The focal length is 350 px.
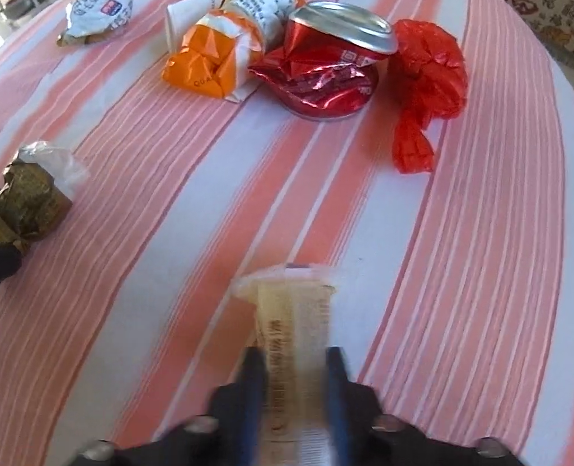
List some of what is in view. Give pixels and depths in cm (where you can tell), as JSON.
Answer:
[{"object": "gold wrapper", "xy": [25, 202], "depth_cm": 13.2}, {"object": "pale clear wrapper", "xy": [293, 314]}]

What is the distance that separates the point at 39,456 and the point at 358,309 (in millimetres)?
163

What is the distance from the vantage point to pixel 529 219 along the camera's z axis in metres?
0.14

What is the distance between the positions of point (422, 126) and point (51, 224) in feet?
0.64

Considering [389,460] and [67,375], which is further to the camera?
[67,375]

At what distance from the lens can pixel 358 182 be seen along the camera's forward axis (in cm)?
15.9

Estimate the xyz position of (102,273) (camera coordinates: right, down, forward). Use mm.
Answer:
(-85, 17, 141)

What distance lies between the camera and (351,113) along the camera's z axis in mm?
177

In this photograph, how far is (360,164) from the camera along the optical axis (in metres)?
0.16

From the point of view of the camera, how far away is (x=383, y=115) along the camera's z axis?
0.18 m

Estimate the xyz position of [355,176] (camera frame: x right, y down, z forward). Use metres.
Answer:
(0.032, -0.027, 0.161)

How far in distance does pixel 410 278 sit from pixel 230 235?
0.08 meters

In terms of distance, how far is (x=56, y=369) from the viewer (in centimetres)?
12.1

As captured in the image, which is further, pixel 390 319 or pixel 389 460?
pixel 390 319

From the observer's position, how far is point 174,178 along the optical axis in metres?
0.16

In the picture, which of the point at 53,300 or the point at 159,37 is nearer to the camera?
the point at 53,300

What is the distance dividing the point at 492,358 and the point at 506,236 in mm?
59

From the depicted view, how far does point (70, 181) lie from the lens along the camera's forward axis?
0.15m
